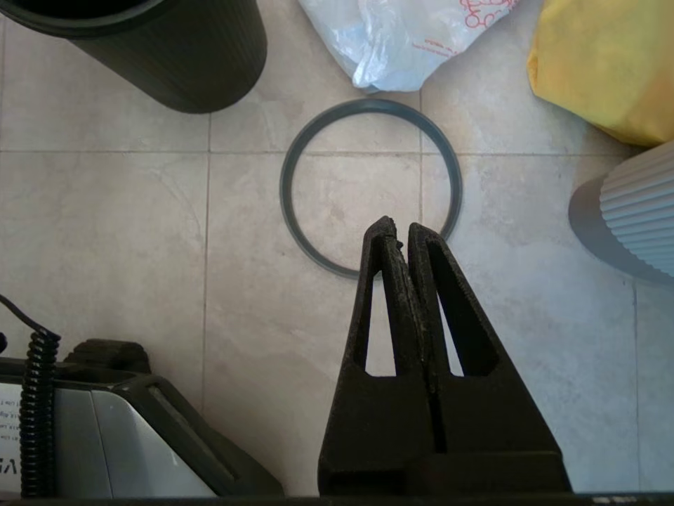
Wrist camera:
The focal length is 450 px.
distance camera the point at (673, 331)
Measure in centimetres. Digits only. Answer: 59.9
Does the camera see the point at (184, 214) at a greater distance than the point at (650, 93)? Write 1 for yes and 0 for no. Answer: 1
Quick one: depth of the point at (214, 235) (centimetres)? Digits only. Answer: 65.3
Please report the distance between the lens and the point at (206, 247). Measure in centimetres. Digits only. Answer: 65.3
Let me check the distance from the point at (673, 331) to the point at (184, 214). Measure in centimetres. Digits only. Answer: 71.2
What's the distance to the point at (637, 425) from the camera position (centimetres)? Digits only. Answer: 59.4
